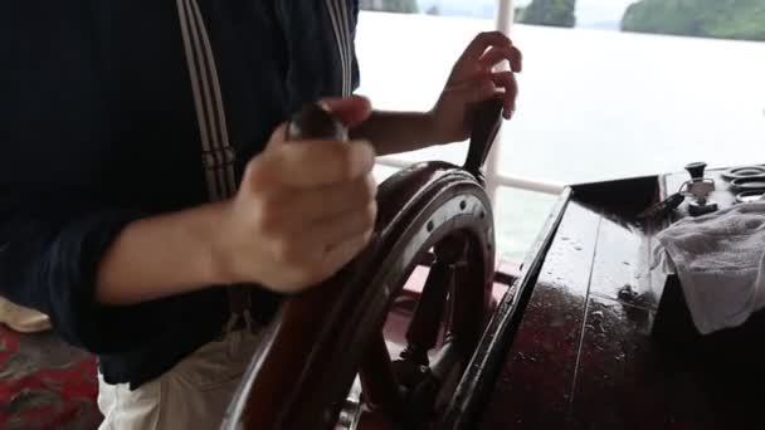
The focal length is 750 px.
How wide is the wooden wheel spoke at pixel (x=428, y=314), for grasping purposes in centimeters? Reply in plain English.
Approximately 4.5 cm.
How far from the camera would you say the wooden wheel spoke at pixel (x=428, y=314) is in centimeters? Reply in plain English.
It's roughly 113.4 cm from the lens.
